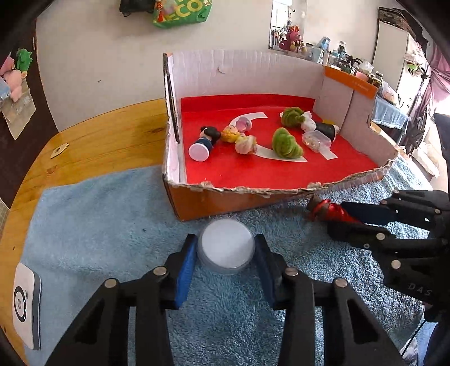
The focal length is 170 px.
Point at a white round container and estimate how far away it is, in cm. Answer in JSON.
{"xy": [225, 245], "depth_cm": 11.0}
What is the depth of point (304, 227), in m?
0.134
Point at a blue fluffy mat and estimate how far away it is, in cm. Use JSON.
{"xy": [98, 225], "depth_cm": 12.8}
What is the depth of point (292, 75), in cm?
23.7
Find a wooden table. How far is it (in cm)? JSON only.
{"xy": [107, 146], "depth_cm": 21.8}
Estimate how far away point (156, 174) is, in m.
0.169
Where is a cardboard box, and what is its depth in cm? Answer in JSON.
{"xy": [197, 203], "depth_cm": 11.6}
